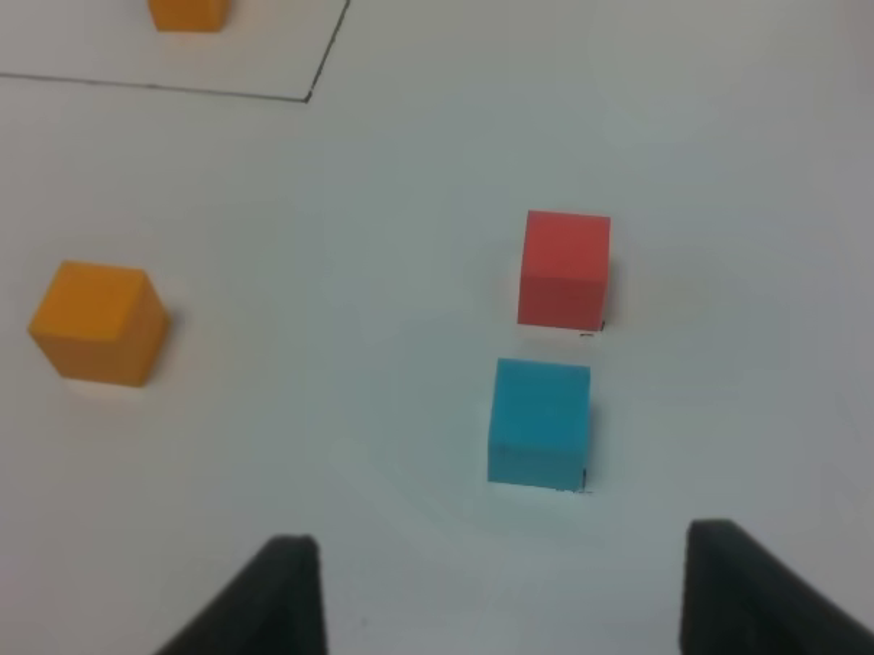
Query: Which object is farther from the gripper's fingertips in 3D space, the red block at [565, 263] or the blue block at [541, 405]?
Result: the red block
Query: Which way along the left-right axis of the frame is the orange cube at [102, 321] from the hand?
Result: left
